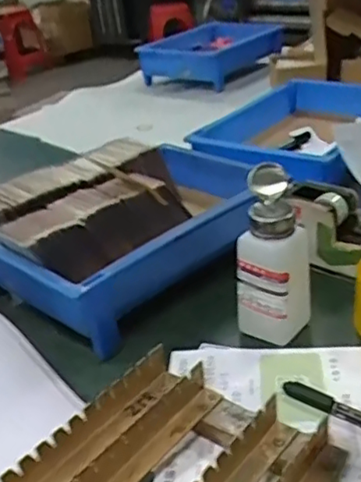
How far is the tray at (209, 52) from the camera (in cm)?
134.1
